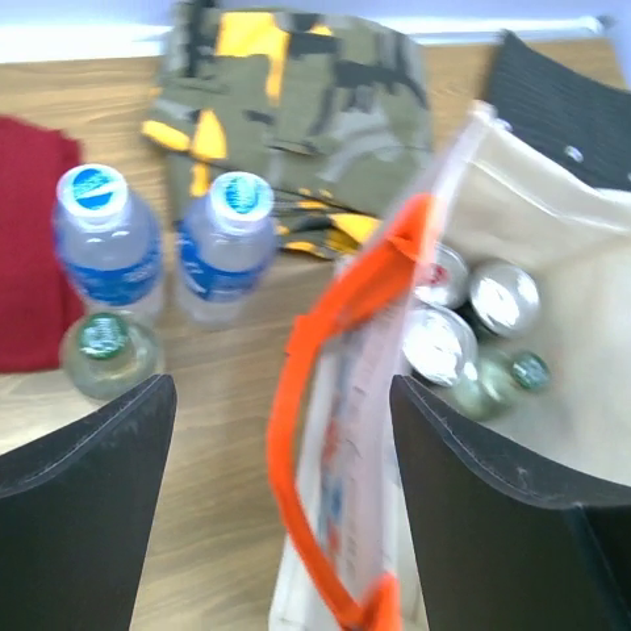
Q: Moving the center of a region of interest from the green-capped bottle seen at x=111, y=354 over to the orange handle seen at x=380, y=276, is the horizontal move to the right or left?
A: right
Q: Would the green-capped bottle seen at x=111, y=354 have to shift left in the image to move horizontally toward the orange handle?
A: no
